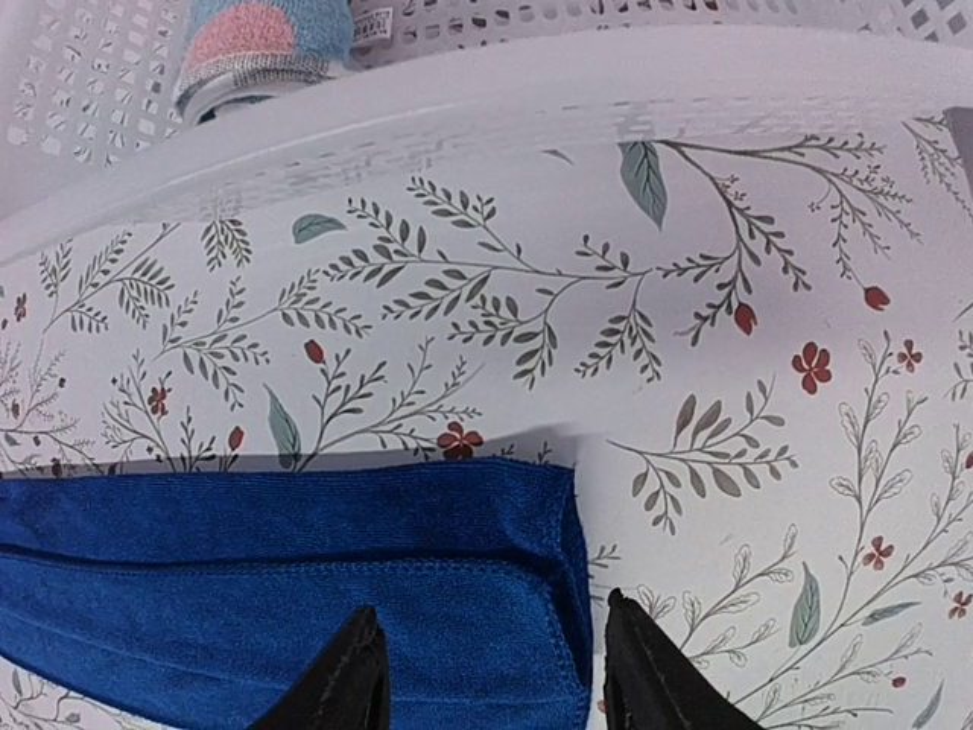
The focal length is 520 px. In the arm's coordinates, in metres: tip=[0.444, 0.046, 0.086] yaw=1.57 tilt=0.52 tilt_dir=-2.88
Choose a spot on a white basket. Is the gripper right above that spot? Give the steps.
White basket: pixel (88, 64)
Spot straight below the gripper: (527, 534)
Offset right in the picture ≈ -0.149 m
Offset up in the picture ≈ 0.170 m
Picture right, in the arm's axes = (cos(yaw), sin(yaw)) = (cos(1.57), sin(1.57)) = (0.001, 1.000)
Picture up, in the arm's axes = (-sin(yaw), cos(yaw)) = (-1.000, 0.001)
Move = offset right × picture right + offset up × picture up = -0.149 × (0.001, 1.000) + 0.170 × (-1.000, 0.001) = (-0.170, -0.149) m
New position = tip + move = (0.444, 0.046) + (-0.170, -0.149) = (0.274, -0.103) m
Length of the move = √((-0.170)² + (-0.149)²) = 0.226 m
Lined up (within 0.02 m)? 0.226 ≥ 0.02, so no
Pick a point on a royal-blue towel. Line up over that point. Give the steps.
Royal-blue towel: pixel (177, 599)
Spot straight below the gripper: (527, 534)
Offset right in the picture ≈ -0.154 m
Offset up in the picture ≈ -0.044 m
Picture right, in the arm's axes = (cos(yaw), sin(yaw)) = (cos(1.57), sin(1.57)) = (0.001, 1.000)
Picture up, in the arm's axes = (-sin(yaw), cos(yaw)) = (-1.000, 0.001)
Move = offset right × picture right + offset up × picture up = -0.154 × (0.001, 1.000) + (-0.044) × (-1.000, 0.001) = (0.044, -0.154) m
New position = tip + move = (0.444, 0.046) + (0.044, -0.154) = (0.488, -0.108) m
Length of the move = √(0.044² + (-0.154)²) = 0.160 m
Lined up before the move (within 0.02 m)? 0.160 ≥ 0.02, so no
